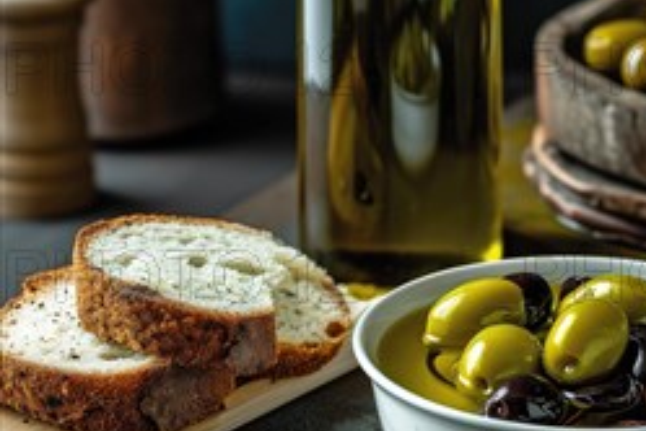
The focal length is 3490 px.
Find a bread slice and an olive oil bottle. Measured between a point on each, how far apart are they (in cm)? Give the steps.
Bread slice: at (208, 294), depth ≈ 126.4 cm
Olive oil bottle: at (398, 6), depth ≈ 135.8 cm
Gap in the image plane ≈ 12.2 cm
Depth gap = 135.8 - 126.4 = 9.4 cm
Total distance = √(gap in the image plane² + depth gap²) = √(12.2² + 9.4²) = 15.4 cm
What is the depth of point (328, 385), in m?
1.31
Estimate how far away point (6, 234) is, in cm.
155.2
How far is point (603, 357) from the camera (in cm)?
118.6
